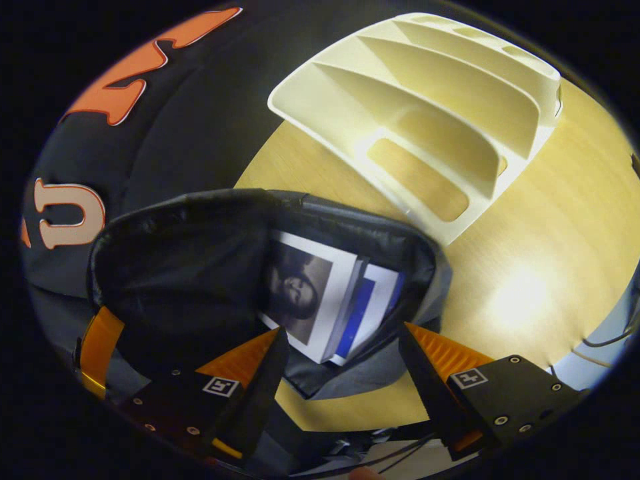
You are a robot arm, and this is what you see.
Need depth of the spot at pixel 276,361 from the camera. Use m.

0.109m

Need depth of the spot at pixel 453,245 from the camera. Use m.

0.230m

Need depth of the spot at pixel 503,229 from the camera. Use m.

0.185m

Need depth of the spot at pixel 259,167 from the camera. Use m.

0.488m

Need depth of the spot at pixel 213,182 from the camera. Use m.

0.473m

